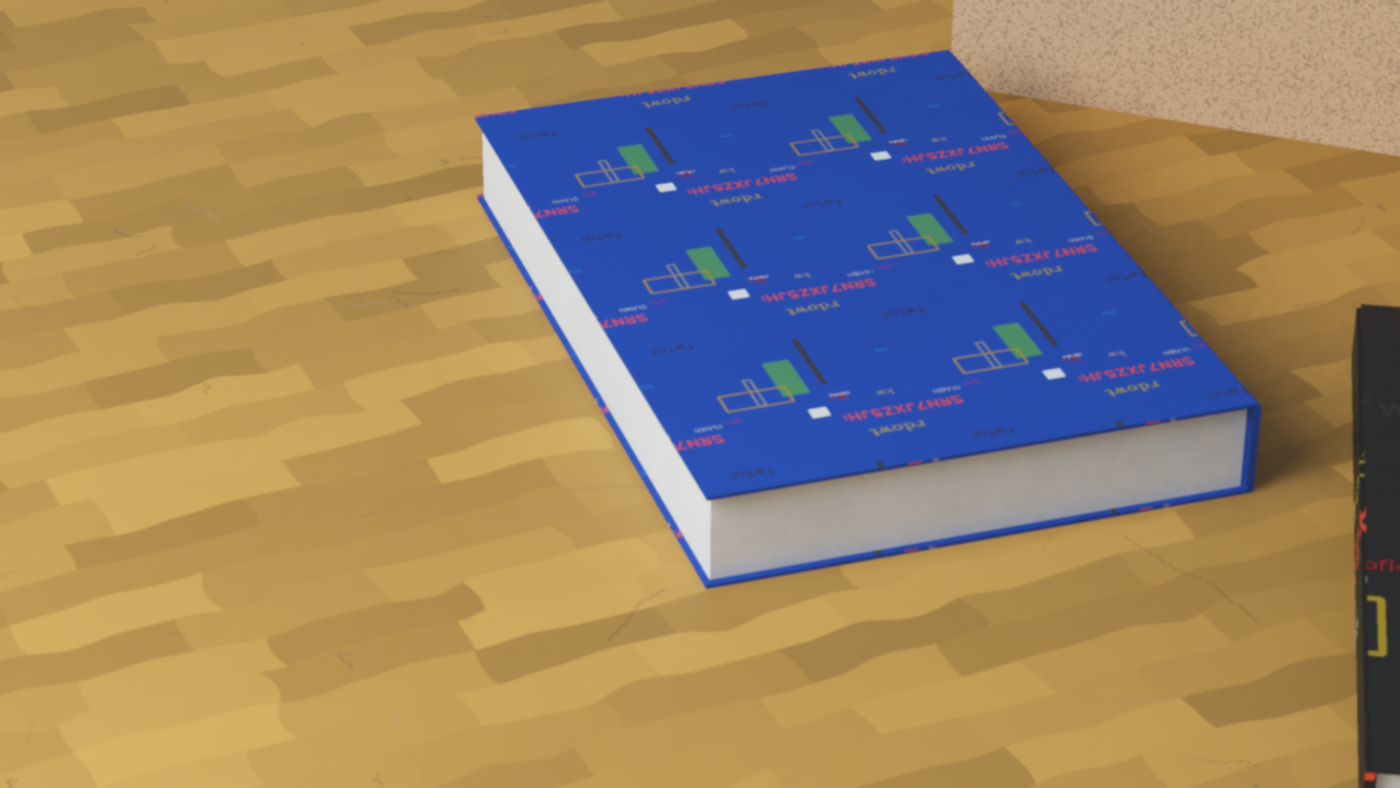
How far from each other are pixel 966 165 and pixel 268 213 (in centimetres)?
18.1

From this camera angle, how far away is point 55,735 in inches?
31.19

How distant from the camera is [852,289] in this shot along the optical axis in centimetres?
90.7

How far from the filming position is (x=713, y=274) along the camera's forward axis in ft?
2.995

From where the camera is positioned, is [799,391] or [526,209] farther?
[526,209]

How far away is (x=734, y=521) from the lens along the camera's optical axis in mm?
836

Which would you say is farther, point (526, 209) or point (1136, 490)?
point (526, 209)

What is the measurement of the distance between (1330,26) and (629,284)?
0.721 ft

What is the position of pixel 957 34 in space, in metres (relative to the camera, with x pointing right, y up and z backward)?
(0.070, 0.098, -1.047)

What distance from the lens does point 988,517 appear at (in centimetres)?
85.7

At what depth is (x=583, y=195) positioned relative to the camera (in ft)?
3.107

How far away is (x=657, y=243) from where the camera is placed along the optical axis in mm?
926

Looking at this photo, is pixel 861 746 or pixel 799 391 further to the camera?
pixel 799 391

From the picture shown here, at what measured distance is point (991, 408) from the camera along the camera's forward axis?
2.822 ft

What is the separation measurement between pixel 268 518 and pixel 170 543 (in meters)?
0.023

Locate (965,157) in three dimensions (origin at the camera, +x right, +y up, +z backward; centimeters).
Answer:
(6.7, 6.0, -96.6)

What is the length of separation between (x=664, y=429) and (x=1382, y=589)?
161 millimetres
